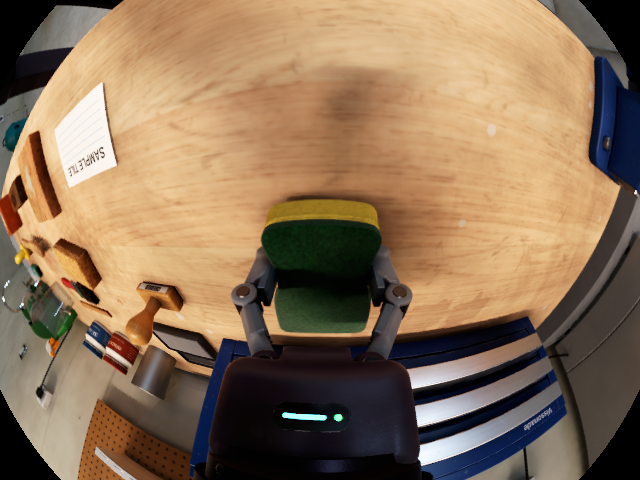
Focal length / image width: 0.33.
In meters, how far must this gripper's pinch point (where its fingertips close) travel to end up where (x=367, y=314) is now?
0.049

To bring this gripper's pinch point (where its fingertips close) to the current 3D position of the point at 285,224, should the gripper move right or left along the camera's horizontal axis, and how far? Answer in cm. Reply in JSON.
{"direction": "left", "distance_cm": 1.7}

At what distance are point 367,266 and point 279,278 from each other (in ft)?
0.153

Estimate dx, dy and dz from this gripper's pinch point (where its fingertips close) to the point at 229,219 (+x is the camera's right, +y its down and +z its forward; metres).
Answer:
(-0.066, -0.028, 0.023)

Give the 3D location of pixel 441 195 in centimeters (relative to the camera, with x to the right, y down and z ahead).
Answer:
(8.2, -3.0, 12.5)

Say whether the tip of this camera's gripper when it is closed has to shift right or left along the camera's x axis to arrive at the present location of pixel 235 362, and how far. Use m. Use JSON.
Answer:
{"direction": "left", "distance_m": 0.027}

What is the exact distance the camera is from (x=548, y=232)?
134 millimetres

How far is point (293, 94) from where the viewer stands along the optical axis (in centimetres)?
9.5

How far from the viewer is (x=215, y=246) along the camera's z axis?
6.20 inches

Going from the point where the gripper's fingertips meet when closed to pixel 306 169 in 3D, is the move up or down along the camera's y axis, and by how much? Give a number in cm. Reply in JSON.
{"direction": "up", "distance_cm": 5.4}

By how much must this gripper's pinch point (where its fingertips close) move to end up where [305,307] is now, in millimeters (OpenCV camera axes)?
(-10, 30, 10)

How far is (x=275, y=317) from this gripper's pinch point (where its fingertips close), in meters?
0.123

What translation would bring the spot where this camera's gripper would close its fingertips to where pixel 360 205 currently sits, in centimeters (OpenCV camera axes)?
(2.1, -3.2, -0.5)

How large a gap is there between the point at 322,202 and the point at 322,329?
9.2 centimetres

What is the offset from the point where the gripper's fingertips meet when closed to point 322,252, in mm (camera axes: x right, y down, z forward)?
(0, -7, -16)

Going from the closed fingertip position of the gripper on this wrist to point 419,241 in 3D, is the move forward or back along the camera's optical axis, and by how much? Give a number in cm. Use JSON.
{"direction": "forward", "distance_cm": 2.8}

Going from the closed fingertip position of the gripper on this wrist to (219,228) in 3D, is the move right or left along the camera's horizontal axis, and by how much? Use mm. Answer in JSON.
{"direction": "left", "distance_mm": 77}

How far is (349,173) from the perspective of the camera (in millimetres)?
121

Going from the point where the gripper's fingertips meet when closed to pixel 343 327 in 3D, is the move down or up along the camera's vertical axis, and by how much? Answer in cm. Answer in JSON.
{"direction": "down", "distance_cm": 5.1}

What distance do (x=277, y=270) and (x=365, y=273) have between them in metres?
0.046
